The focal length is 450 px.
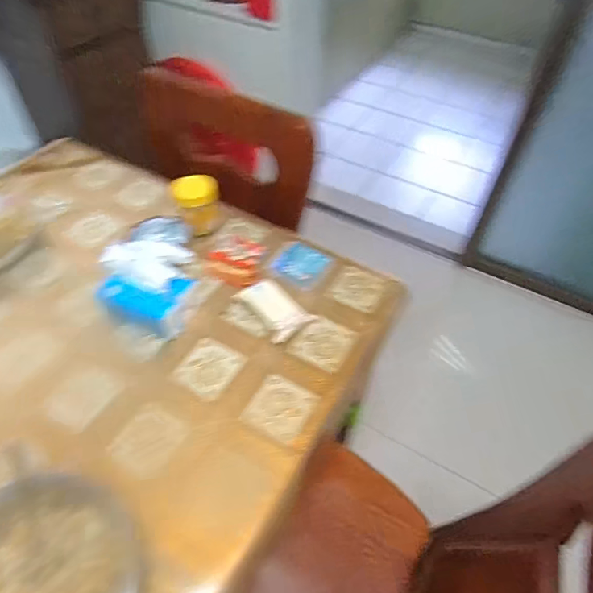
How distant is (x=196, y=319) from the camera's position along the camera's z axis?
0.695m

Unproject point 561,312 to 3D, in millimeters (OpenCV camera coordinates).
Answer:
(1044, 62, 1765)

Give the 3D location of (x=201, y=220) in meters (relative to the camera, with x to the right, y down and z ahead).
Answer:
(-0.172, -0.138, 0.814)

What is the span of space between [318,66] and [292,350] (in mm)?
1471

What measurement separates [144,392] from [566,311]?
1707mm

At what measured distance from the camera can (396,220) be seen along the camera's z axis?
2.055 m

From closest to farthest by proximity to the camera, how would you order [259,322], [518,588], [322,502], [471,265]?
1. [518,588]
2. [259,322]
3. [322,502]
4. [471,265]

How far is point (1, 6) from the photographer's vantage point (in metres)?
1.418

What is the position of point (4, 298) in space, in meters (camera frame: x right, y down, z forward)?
(-0.469, 0.003, 0.719)

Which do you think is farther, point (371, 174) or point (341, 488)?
point (371, 174)

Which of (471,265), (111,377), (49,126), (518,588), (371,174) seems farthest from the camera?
(371,174)

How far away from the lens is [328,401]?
624 mm

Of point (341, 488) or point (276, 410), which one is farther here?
point (341, 488)

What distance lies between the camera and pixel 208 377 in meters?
0.636

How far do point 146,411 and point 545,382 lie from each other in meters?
1.785

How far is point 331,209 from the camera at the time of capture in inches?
87.22

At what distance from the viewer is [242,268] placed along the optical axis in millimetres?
754

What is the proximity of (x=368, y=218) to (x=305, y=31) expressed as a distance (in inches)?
32.96

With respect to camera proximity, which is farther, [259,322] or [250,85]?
[250,85]

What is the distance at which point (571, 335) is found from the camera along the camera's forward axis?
1754mm

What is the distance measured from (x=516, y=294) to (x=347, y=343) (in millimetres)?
1452

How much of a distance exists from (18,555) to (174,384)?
0.810 ft

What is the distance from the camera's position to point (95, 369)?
24.66 inches
